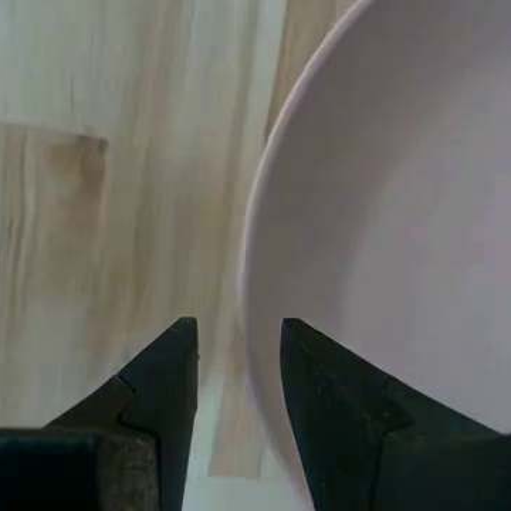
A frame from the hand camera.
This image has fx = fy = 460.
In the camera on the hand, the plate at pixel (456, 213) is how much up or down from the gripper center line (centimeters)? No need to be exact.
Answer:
2 centimeters up
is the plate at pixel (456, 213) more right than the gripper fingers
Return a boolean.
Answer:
true
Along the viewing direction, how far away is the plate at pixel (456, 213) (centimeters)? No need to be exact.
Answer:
14 centimeters
